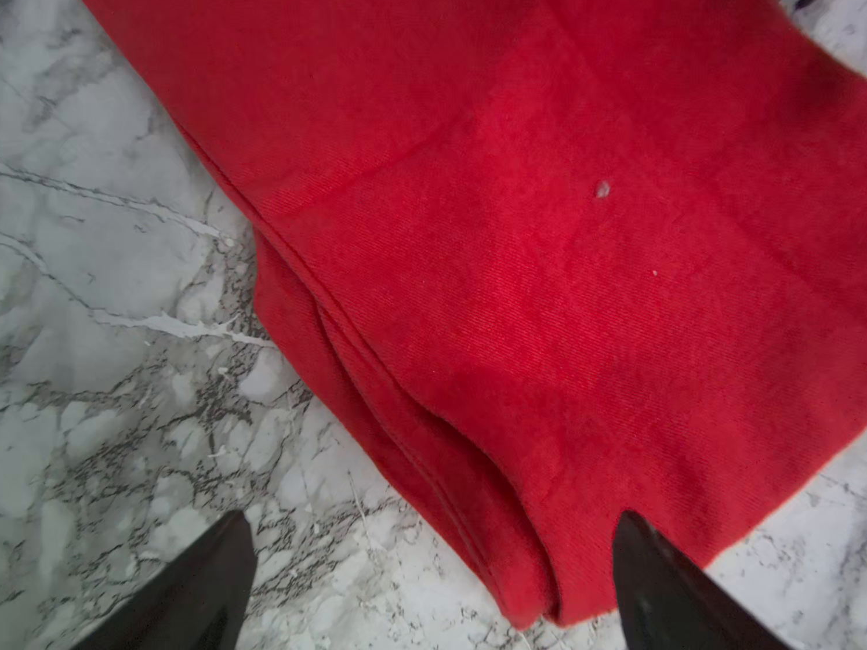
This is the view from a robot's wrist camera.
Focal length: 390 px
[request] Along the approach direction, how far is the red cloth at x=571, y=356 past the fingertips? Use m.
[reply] Around 0.078 metres to go.
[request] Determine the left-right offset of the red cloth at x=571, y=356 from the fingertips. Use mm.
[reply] About 64 millimetres right, I think.
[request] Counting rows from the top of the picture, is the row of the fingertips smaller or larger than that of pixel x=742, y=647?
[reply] The row number is smaller for the fingertips.
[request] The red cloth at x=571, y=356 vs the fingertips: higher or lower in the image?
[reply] In the image, the red cloth at x=571, y=356 appears higher than the fingertips.
